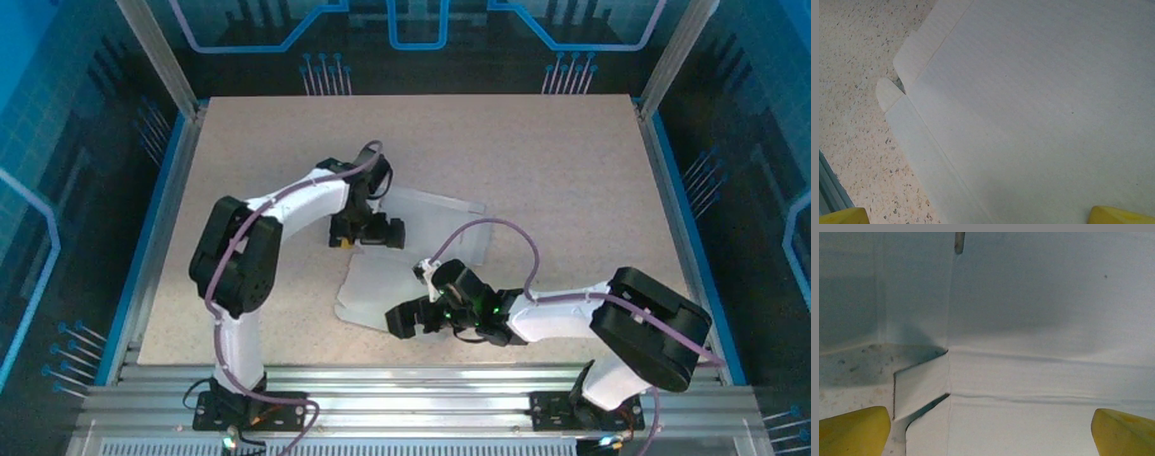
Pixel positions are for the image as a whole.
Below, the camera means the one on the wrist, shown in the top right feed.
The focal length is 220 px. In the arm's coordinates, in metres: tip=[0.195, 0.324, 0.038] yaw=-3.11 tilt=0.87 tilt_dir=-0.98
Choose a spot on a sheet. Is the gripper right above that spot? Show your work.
Sheet: pixel (1037, 112)
Spot straight below the gripper: (1008, 212)
Offset right in the image ~ 0.020 m
Offset up in the image ~ 0.052 m
Image right, in the arm's axes = (cos(yaw), sin(yaw)) = (cos(-3.11), sin(-3.11)) = (-1.000, -0.032)
Image up, in the arm's axes = (-sin(yaw), cos(yaw)) = (0.032, -1.000)
Move = offset right * image right + offset up * image up = 0.020 * (-1.000, -0.032) + 0.052 * (0.032, -1.000) = (-0.018, -0.053) m
New position = tip + move = (0.195, 0.324) + (-0.018, -0.053) = (0.177, 0.271) m
Distance to move = sqrt((-0.018)**2 + (-0.053)**2) = 0.056 m
Lined up (within 0.02 m)? 0.056 >= 0.02, so no
